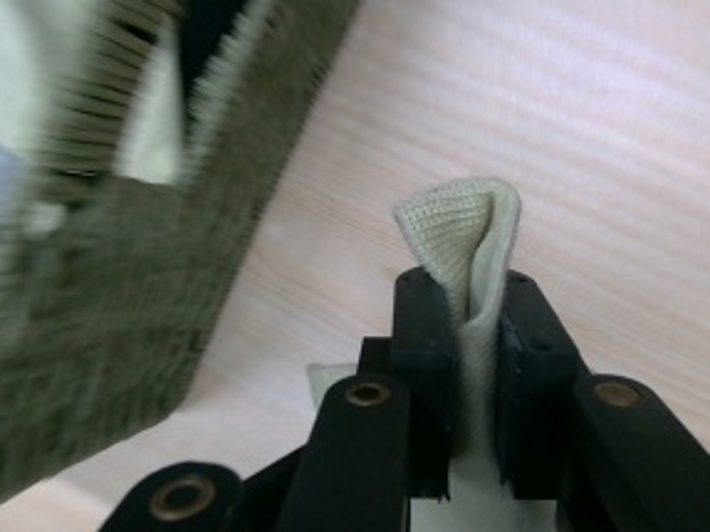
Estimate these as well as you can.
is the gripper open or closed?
closed on some fabric
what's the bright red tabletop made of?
it's not red, it's pale and looks like wood
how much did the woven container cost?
can't tell from the photo
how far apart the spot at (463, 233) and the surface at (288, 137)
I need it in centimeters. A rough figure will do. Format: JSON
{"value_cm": 11}
